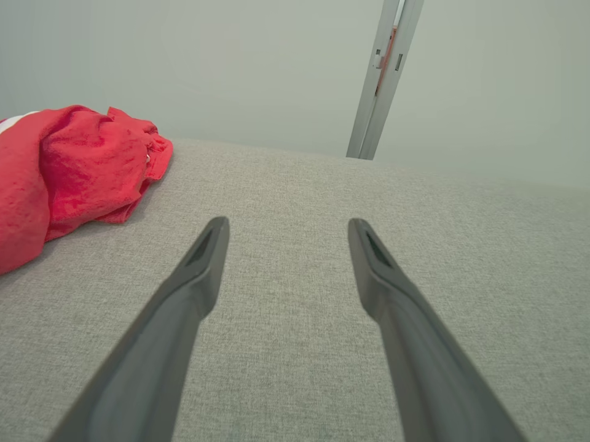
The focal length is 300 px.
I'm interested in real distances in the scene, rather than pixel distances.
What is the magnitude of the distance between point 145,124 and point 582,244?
614mm

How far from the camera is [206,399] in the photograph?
173mm

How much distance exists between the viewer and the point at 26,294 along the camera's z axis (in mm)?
201

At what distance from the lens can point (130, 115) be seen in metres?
0.717

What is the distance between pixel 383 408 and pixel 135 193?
255 mm

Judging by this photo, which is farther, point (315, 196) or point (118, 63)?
point (118, 63)

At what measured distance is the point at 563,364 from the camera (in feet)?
0.736

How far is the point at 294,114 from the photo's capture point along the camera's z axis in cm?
72.9

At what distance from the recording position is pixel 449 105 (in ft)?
2.372

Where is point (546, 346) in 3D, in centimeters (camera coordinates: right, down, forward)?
(19.0, 9.5, 23.4)

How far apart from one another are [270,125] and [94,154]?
1.780ft

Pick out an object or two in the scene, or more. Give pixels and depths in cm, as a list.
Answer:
- garment [21, 189]: 20.1 cm

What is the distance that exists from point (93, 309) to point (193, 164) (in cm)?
22.5

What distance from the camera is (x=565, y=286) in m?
0.288

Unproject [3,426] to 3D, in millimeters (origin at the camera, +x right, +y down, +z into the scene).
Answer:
(-155, 111, 146)

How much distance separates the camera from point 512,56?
26.04 inches

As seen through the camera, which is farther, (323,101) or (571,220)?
(323,101)

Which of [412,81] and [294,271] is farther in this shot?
[412,81]
